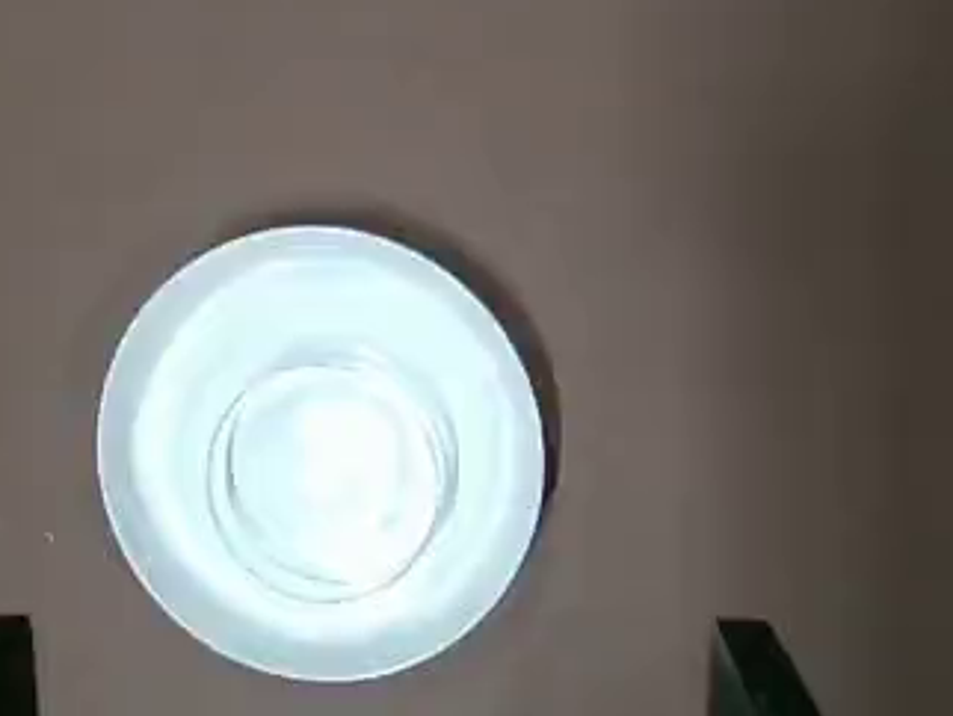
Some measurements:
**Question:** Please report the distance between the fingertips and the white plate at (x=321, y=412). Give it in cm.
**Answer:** 32.0 cm.

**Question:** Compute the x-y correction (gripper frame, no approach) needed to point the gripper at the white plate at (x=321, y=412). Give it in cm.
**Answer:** Left by 4.6 cm, then down by 5.0 cm.

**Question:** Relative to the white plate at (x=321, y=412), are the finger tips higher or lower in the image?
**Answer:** Lower.

